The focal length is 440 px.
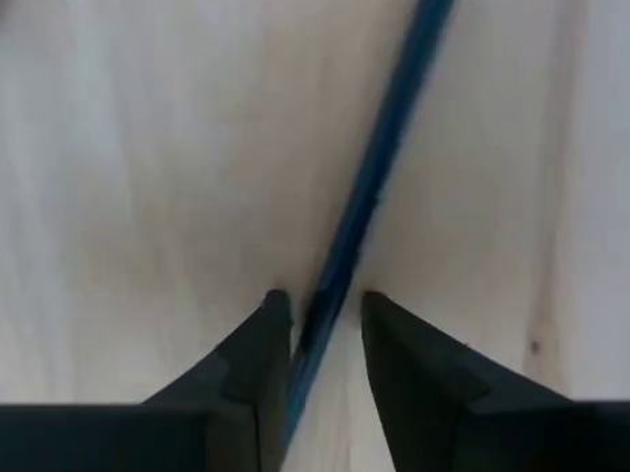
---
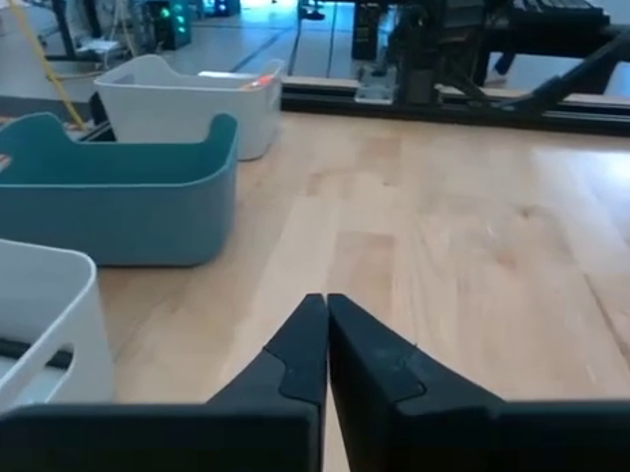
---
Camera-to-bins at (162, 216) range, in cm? Depth: 29 cm.
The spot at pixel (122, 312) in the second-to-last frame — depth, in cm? Around 10 cm.
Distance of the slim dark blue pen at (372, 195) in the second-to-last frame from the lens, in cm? It's roughly 9 cm from the lens.
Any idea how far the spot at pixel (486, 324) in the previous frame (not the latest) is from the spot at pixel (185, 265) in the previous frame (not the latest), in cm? approx 7 cm
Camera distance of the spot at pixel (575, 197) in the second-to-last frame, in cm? About 9 cm.
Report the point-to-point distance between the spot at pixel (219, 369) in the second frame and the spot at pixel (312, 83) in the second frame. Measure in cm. approx 53 cm
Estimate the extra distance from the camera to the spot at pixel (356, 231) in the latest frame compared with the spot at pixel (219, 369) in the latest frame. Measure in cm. The gap is 12 cm.
